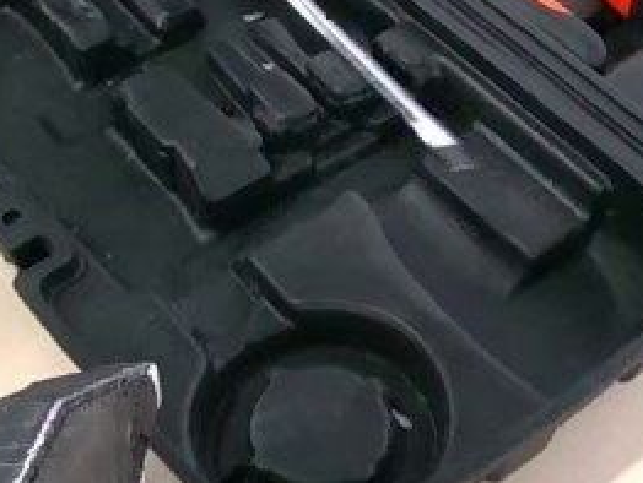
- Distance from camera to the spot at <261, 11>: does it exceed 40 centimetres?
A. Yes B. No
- B
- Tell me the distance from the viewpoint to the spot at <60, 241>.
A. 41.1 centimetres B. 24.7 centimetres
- B
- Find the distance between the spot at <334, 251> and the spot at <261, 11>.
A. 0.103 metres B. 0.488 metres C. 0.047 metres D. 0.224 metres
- A
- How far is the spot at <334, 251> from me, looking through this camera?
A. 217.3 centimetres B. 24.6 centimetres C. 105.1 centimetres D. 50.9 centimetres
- B
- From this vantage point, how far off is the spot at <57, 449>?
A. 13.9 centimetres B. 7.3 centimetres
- B
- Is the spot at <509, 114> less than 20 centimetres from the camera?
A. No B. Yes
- A
